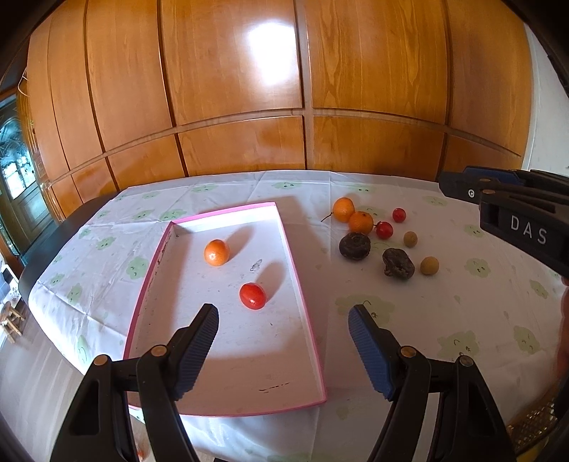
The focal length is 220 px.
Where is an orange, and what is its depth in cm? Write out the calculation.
Pixel: (216, 252)
Edges: (216, 239), (216, 266)
Apparent size = 266 - 239 = 27 px
Physical size ≈ 3.4 cm
Distance from the camera = focal length · physical size / apparent size = 220 · 3.4 / 27 = 27.7 cm
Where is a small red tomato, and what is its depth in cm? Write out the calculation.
Pixel: (251, 294)
Edges: (246, 283), (259, 309)
Apparent size = √((259 - 246)² + (309 - 283)²) = 29 px
Physical size ≈ 3.0 cm
Distance from the camera = focal length · physical size / apparent size = 220 · 3.0 / 29 = 22.8 cm
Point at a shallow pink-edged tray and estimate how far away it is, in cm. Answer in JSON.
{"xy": [261, 366], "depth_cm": 17.9}
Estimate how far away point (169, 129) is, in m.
0.518
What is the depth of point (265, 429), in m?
0.137
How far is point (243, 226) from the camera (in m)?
0.353
